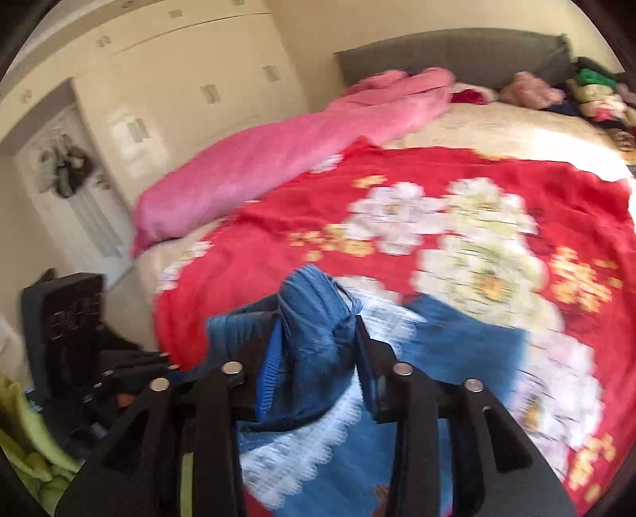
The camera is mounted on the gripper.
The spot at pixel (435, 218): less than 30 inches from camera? yes
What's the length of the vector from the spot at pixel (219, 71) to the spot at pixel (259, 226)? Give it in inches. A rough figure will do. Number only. 93
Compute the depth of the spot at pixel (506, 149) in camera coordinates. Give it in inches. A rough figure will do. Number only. 18
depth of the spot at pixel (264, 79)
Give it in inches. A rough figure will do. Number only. 82
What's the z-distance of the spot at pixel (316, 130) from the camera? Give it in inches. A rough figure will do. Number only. 25
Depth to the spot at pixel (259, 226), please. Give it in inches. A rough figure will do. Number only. 19
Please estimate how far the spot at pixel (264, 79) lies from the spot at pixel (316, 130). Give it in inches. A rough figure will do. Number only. 89
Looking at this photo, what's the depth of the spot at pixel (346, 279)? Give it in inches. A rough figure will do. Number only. 11
